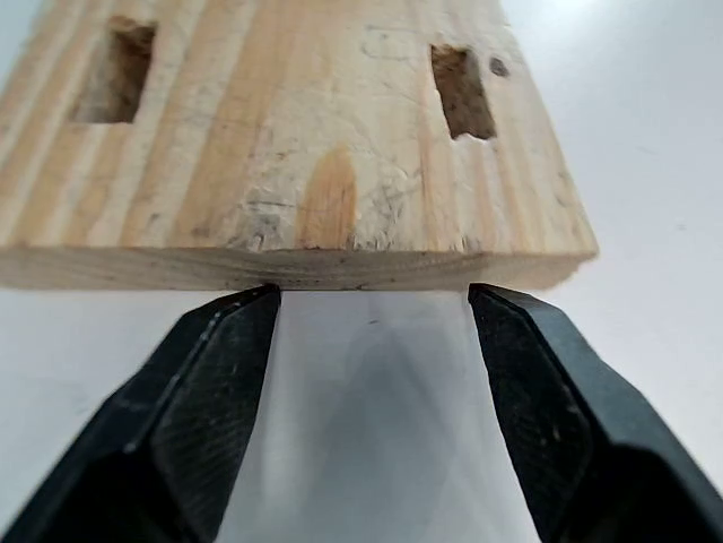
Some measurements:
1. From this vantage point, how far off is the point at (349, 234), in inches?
~3.1 inches
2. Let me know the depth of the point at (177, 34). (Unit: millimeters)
~98 millimeters
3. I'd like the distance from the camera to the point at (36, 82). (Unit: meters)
~0.091 meters
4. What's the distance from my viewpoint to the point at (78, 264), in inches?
~3.2 inches
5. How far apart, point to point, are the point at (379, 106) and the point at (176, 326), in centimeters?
~7.3 centimeters
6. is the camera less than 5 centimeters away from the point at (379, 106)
No
